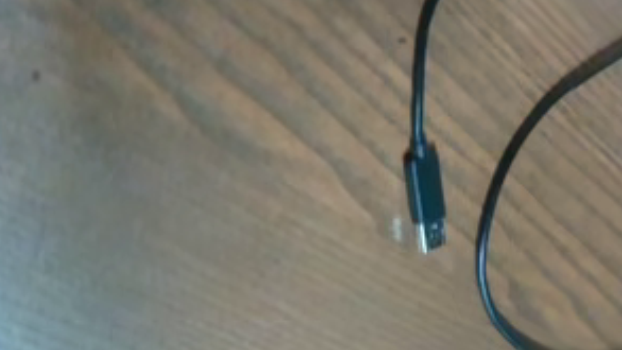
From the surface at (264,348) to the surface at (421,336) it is 73 mm.
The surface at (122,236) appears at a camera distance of 241 mm.
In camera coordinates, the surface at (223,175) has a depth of 252 mm.
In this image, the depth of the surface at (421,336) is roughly 301 mm.
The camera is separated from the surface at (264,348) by 271 mm.
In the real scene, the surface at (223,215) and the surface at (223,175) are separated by 15 mm, point to point.
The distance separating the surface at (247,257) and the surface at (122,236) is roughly 46 mm.
